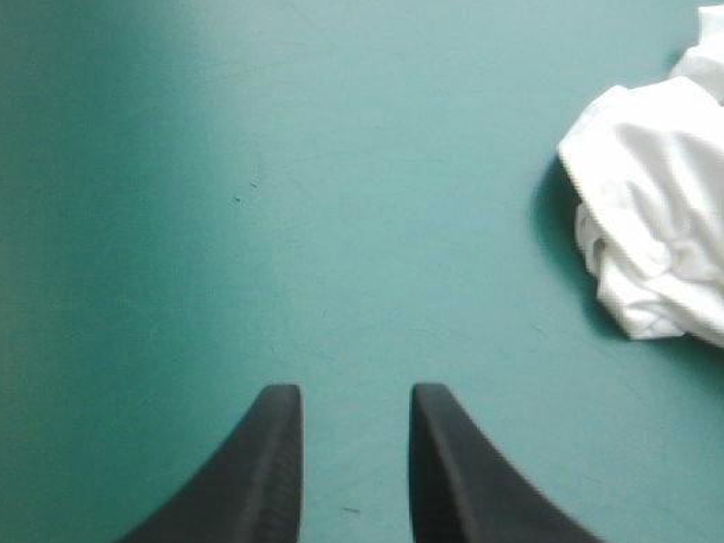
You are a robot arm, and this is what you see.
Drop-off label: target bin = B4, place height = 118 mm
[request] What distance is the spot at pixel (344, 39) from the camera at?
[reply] 46.4 cm
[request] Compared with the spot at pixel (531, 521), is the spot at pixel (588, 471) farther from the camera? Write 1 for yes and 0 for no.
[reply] 1
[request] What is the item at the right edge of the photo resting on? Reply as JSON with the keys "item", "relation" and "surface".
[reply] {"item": "white cloth", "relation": "on", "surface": "green tabletop"}
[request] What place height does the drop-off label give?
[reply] The label gives a place height of 118 mm.
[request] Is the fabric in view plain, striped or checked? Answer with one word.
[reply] Plain
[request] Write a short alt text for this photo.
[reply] Crumpled white cloth near a robot gripper
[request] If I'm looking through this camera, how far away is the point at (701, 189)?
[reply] 35.5 cm
